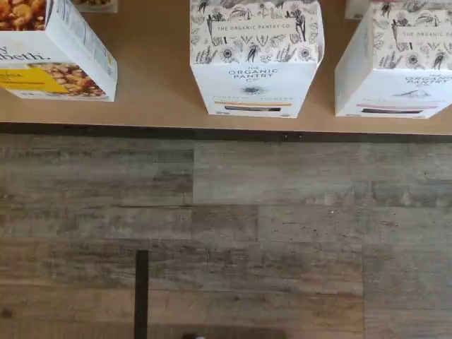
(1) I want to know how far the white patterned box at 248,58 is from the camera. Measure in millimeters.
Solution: Along the camera's viewing axis, the white patterned box at 248,58 is 395 mm out.
